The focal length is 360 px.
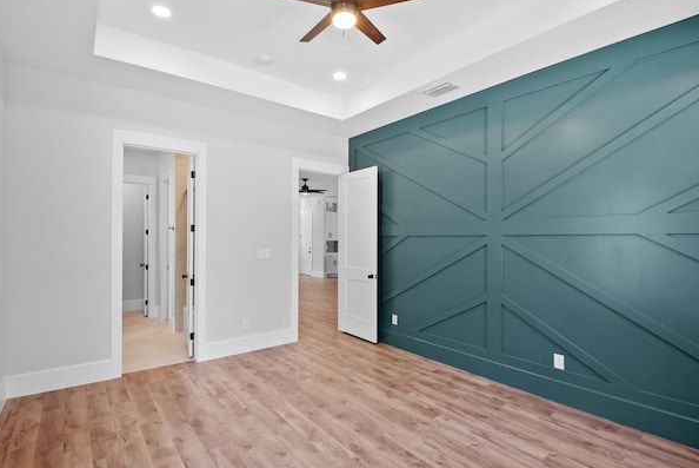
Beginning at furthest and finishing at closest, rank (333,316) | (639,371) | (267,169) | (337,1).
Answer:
1. (333,316)
2. (267,169)
3. (639,371)
4. (337,1)

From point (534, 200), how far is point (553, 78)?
1.11 metres

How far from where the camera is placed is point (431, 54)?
3.70 m

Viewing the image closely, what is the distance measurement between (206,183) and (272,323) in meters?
1.97

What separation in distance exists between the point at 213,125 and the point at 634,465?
4.83 meters

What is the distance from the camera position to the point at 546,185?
337 centimetres

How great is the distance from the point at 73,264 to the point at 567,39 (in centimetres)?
478

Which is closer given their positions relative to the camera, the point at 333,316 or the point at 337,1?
the point at 337,1

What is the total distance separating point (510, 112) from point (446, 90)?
690 mm

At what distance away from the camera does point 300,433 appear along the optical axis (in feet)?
8.63

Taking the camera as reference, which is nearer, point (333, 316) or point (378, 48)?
point (378, 48)

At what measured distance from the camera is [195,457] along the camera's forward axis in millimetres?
2305

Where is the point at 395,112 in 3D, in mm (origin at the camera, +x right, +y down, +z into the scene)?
(578, -1518, 4560)

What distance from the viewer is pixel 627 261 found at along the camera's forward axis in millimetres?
2881

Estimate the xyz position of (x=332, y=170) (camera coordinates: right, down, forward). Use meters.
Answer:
(-0.26, -0.94, 5.38)

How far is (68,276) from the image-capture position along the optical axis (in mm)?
3375

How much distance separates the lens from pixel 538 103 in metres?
3.45

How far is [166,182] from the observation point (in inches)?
237

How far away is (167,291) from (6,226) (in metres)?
3.05

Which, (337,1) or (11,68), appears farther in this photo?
(11,68)

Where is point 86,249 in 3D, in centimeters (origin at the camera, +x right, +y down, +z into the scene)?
(-258, 15, 347)

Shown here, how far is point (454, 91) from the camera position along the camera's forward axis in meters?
3.92

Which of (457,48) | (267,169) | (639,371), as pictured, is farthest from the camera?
(267,169)
